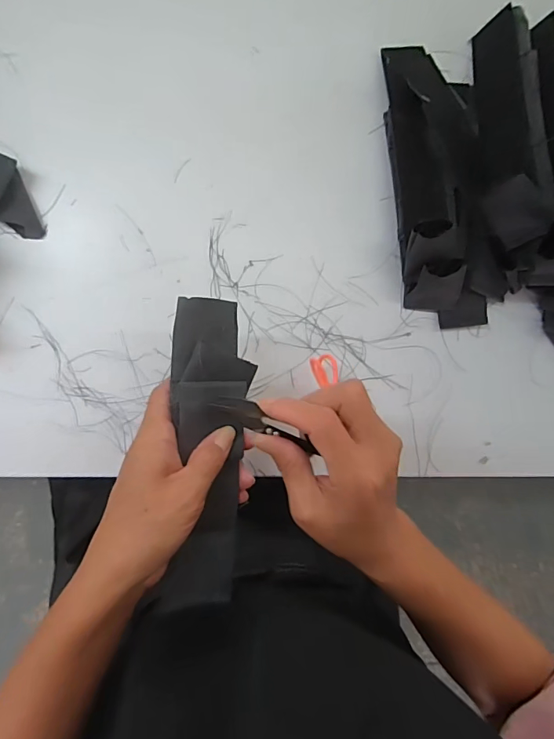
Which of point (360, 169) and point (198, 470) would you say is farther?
point (360, 169)

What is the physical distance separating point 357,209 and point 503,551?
1288 mm

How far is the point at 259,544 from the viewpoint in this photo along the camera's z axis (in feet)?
1.185

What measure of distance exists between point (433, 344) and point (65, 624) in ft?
1.141

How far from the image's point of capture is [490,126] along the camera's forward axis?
0.371 metres

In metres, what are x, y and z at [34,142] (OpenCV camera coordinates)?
(-0.188, -0.176, 0.338)

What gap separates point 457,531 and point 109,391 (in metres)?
1.191

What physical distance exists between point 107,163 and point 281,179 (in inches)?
5.62

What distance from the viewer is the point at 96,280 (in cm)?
35.3

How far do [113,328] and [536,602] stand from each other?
60.34 inches

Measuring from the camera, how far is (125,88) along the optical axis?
1.153 feet

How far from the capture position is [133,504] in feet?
0.765

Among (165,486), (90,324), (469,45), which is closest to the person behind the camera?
(165,486)

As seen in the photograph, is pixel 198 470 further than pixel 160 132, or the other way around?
pixel 160 132

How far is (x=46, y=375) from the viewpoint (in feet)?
1.155

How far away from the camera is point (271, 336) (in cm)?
37.8

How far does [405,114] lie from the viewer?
0.360 m

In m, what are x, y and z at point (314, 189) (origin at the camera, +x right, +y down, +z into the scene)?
(0.033, -0.158, 0.384)

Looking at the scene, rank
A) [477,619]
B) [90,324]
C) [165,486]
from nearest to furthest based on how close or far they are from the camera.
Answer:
[165,486] < [477,619] < [90,324]

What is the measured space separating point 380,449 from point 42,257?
0.968 ft

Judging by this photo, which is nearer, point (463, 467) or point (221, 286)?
point (221, 286)

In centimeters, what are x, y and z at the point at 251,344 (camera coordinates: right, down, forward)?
(-2.2, -2.1, 37.6)

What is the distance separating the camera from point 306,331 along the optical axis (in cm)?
38.5
